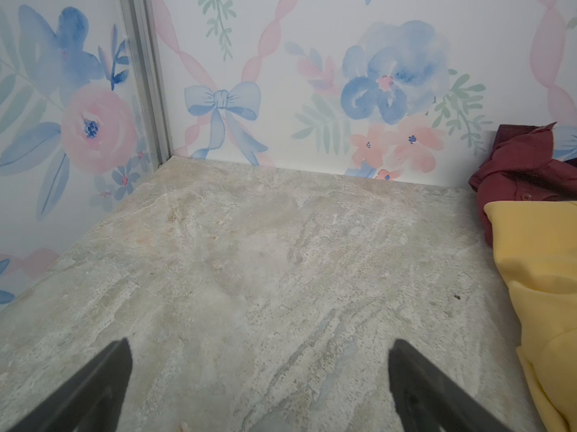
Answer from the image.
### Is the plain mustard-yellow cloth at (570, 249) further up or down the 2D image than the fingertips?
up

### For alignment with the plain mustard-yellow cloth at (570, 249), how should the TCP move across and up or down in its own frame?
0.306 metres right and 0.070 metres down

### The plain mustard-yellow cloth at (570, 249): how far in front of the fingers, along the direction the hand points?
0.148 metres

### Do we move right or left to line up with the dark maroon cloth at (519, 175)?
right

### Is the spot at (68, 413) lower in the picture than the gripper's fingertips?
yes

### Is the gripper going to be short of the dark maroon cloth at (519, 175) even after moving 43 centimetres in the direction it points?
no

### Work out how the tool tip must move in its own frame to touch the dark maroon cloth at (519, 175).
0.350 metres right, 0.045 metres down and 0.267 metres forward

